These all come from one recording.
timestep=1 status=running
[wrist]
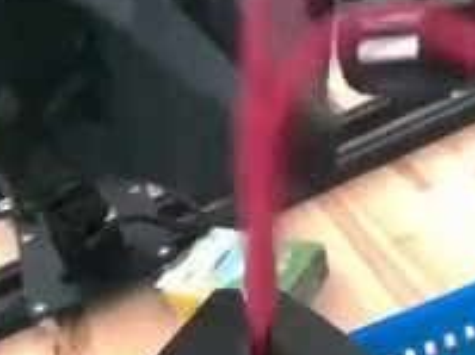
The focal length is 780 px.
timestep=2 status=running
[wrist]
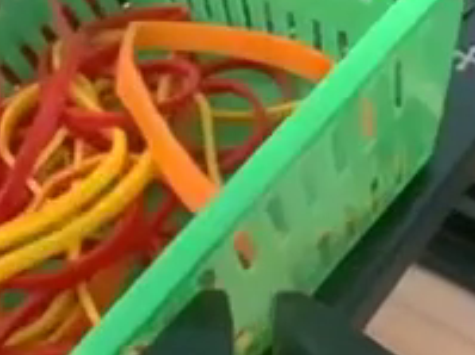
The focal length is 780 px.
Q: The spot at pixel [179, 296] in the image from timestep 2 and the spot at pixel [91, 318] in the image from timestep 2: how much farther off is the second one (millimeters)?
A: 41 mm
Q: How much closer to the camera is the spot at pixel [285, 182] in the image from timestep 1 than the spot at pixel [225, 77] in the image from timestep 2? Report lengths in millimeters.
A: 64 mm
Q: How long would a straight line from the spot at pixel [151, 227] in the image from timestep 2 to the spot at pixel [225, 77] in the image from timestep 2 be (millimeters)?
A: 47 mm
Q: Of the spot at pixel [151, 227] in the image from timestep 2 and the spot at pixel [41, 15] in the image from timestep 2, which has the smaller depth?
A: The spot at pixel [151, 227] in the image from timestep 2
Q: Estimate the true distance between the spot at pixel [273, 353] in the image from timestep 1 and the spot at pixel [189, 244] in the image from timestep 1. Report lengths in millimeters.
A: 537 mm
